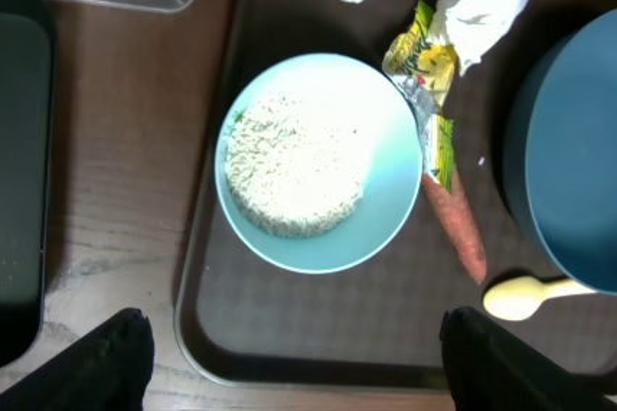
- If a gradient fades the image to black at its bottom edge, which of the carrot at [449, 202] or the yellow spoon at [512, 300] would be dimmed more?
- The yellow spoon.
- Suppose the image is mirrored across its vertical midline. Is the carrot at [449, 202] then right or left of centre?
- Left.
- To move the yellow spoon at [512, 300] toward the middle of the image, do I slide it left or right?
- Left.
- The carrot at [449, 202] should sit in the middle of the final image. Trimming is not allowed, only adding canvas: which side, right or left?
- Right.
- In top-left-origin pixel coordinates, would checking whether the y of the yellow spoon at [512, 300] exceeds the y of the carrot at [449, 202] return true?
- Yes.
